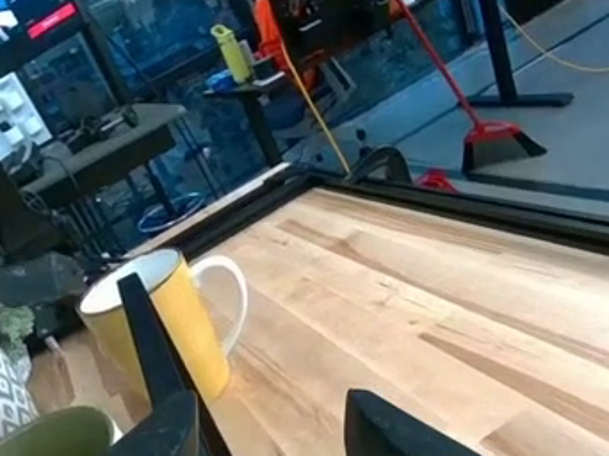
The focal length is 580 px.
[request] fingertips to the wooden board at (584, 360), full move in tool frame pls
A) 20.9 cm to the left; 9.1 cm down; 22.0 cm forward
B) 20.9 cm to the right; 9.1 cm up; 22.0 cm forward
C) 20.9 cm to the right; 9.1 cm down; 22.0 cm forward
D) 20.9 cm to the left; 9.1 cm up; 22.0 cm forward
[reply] C) 20.9 cm to the right; 9.1 cm down; 22.0 cm forward
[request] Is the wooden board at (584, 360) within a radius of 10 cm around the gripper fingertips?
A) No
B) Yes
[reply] A) No
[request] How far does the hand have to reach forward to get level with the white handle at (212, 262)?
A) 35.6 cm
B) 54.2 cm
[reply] A) 35.6 cm
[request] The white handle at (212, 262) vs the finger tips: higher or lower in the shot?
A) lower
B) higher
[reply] B) higher
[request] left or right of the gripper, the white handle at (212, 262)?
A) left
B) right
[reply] A) left
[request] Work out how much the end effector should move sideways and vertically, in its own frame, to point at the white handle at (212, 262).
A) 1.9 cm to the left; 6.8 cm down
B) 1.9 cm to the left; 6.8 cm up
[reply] A) 1.9 cm to the left; 6.8 cm down
